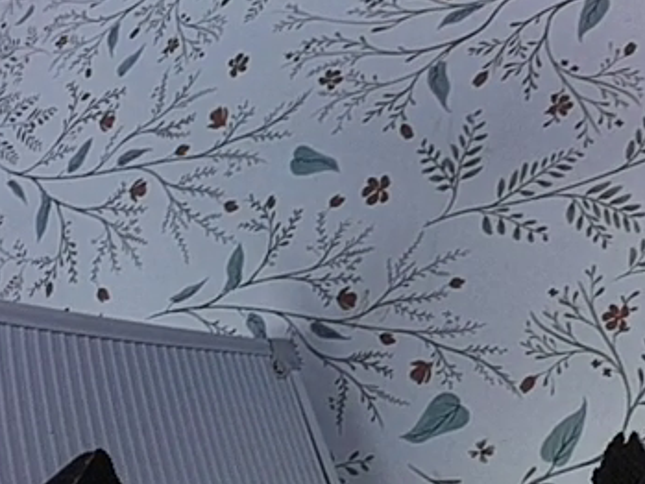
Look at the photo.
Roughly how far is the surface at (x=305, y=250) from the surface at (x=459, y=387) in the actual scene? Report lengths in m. Around 0.11 meters.
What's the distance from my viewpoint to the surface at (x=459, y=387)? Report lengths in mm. Around 291 millimeters.
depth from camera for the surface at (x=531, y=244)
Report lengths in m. Around 0.29 meters.
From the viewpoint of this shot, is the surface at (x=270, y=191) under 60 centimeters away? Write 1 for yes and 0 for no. 1
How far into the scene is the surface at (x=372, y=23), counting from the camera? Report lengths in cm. Around 37 centimeters.
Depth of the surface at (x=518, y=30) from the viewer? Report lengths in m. Around 0.33 meters.
